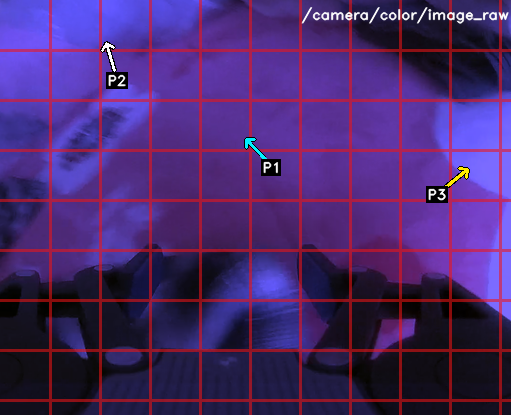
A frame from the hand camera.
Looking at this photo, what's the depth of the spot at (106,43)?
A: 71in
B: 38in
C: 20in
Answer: C
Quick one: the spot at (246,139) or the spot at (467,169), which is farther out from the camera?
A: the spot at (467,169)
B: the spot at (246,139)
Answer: B
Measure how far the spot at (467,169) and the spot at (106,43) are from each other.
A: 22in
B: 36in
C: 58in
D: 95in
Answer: A
